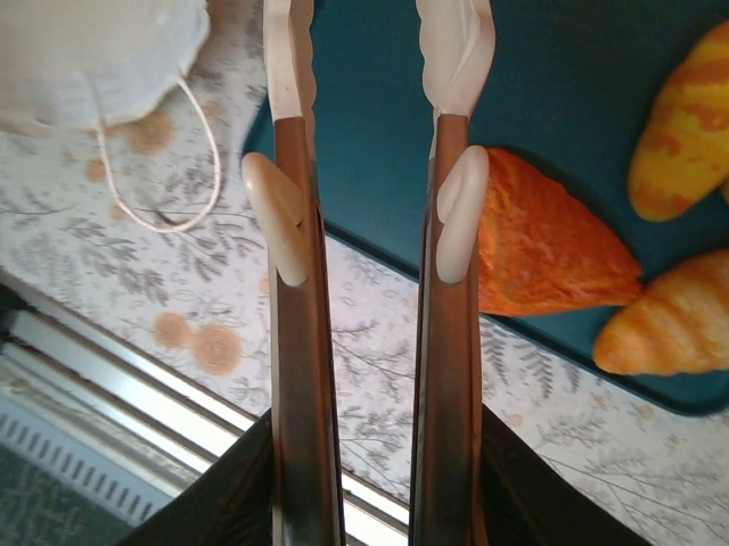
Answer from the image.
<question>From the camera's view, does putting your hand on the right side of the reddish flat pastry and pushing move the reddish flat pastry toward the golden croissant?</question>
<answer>no</answer>
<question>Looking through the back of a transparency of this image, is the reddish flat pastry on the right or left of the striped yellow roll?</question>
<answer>right</answer>
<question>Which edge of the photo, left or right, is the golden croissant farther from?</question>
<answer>left</answer>
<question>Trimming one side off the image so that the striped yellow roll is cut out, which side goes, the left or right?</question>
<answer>right</answer>
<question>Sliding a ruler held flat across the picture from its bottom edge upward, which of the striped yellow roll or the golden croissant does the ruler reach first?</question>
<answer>the golden croissant</answer>
